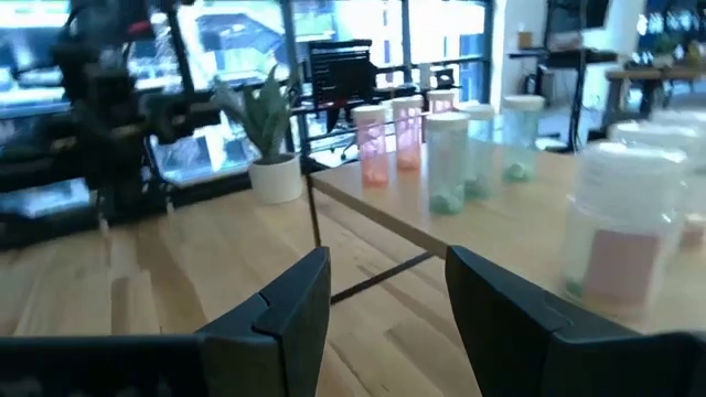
Quick question, how long is the pink bottle at (368, 115)? A rough figure will do. -> about 0.06 m
